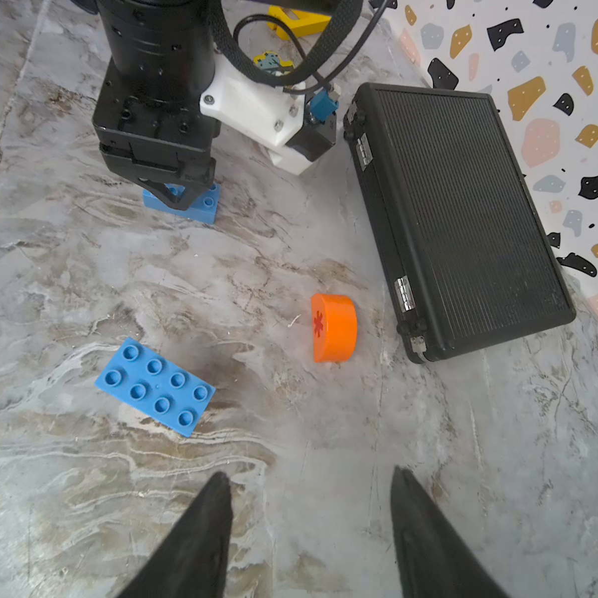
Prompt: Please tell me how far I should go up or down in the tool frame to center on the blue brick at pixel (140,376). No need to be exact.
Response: In the end effector's frame, the vertical correction needed to align with the blue brick at pixel (140,376) is 2 inches down.

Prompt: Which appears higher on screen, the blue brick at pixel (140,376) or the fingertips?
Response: The blue brick at pixel (140,376) is higher in the frame.

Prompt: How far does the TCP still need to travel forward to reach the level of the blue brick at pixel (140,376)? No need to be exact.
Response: Looks like 4 inches.

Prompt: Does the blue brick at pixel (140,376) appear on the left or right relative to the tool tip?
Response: Easy: left.

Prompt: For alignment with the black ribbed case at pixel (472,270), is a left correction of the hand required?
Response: No.

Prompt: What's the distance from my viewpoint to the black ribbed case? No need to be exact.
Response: Roughly 14 inches.

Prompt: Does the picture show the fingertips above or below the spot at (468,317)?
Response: The fingertips appear below the spot at (468,317) in the picture.

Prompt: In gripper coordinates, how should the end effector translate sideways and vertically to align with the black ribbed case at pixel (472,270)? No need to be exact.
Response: Shift 6 inches to the right and 2 inches down.

